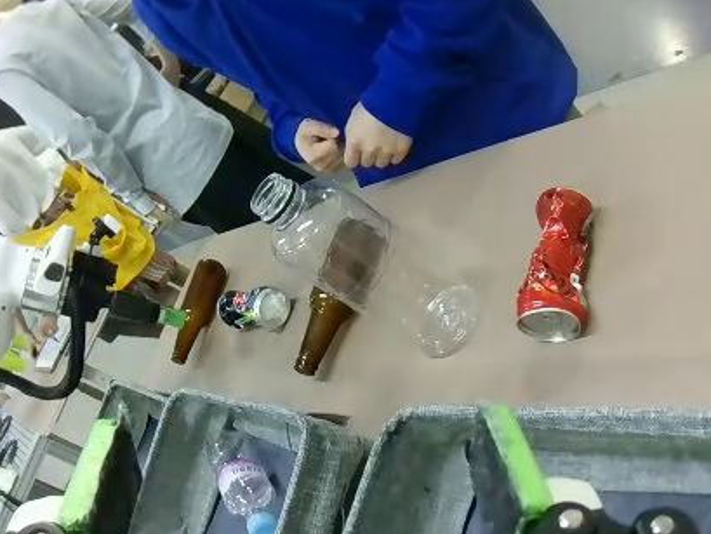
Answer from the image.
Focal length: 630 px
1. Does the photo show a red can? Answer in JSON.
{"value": true}
